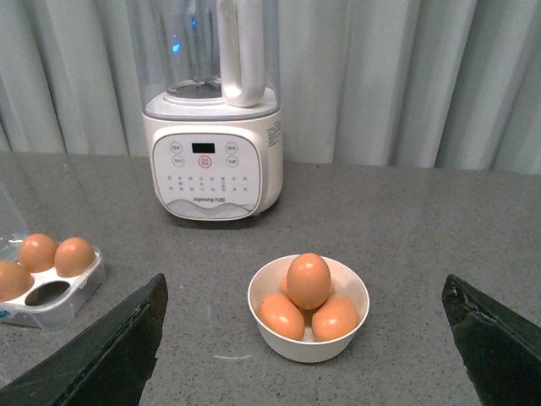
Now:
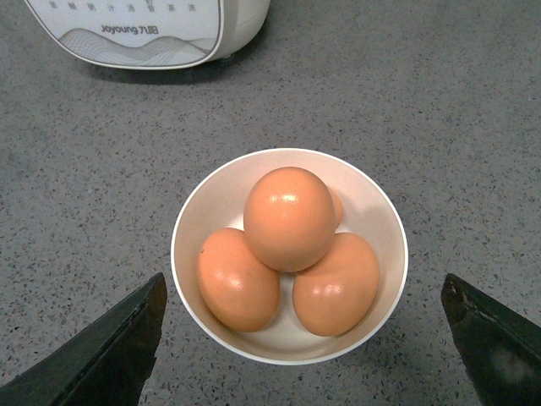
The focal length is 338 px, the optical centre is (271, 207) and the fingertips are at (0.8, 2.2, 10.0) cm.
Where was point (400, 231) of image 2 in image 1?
[364, 289]
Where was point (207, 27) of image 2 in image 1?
[252, 198]
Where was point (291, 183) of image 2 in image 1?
[310, 259]
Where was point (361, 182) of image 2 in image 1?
[343, 270]
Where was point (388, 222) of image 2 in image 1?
[359, 287]
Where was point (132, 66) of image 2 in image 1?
[204, 218]
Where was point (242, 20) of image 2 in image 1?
[268, 195]
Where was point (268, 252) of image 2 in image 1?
[299, 296]
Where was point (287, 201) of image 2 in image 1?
[309, 267]
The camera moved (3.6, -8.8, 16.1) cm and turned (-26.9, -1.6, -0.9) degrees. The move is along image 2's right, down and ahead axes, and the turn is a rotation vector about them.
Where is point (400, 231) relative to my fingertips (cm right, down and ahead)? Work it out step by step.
In image 1: (364, 289)
Lens distortion: small
With the camera's turn undone = (364, 289) rotated by (26.9, 1.6, 0.9) degrees = (374, 129)
Parallax in y = 129 - 231 = -102 px
Pixels from centre = 129 - 207 = -78 px
Depth = (focal length · move down - pixels from centre · move ahead) / parallax = (338 · (-8.8) - (-78) · 16.1) / (-102) = (-2974.4 - (-1255.8)) / (-102) = -1718.6 / (-102) = 16.8 cm
Right of the camera = (x - centre x) · depth / focal length = (400 - 271) · 16.8 / 338 = 6.4 cm
Down from the camera = (y - centre y) · depth / focal length = (231 - 207) · 16.8 / 338 = 1.2 cm
Offset = (right, down, depth) - fingertips = (6.4, 1.2, 16.8) - (0.8, 2.2, 10.0) = (5.6, -1.0, 6.8) cm
Would the fingertips close on that exact spot? no
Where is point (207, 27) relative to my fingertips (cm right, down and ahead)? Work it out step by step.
In image 1: (252, 198)
Lens distortion: small
With the camera's turn undone = (252, 198) rotated by (26.9, 1.6, 0.9) degrees = (261, 24)
Parallax in x = 261 - 207 = 54 px
Pixels from centre = 261 - 271 = -10 px
Depth = (focal length · move right - pixels from centre · move ahead) / parallax = (338 · 3.6 - (-10) · 16.1) / 54 = (1216.8 - (-161)) / 54 = 1377.8 / 54 = 25.5 cm
Right of the camera ≈ -4.9 cm
Down from the camera ≈ -13.7 cm
Offset = (right, down, depth) - fingertips = (-4.9, -13.7, 25.5) - (0.8, 2.2, 10.0) = (-5.7, -15.9, 15.5) cm
Would the fingertips close on that exact spot? no
